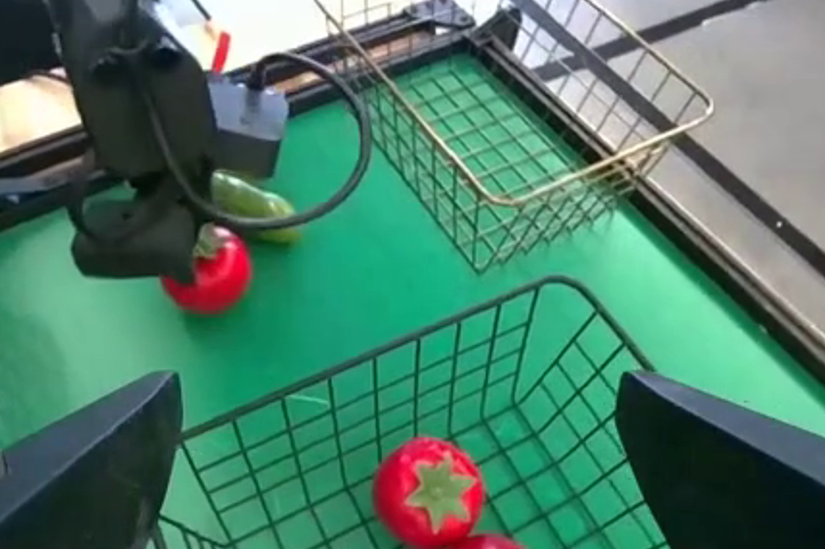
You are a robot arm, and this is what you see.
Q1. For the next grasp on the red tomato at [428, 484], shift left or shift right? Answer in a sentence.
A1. In this image, the red tomato at [428, 484] sits on the gripper's right.

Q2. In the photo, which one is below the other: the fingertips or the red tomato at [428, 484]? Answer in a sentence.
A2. The red tomato at [428, 484] appears below the fingertips in the photo.

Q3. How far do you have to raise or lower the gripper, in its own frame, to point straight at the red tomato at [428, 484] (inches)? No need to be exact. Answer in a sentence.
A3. In the gripper frame, the red tomato at [428, 484]'s up/down displacement from the approach line is 7 inches down.

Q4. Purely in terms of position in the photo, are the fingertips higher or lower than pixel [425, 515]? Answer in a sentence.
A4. The fingertips are higher in the photo.

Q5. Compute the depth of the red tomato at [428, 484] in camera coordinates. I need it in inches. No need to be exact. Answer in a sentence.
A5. The z-distance from the camera to the red tomato at [428, 484] is 15 inches.

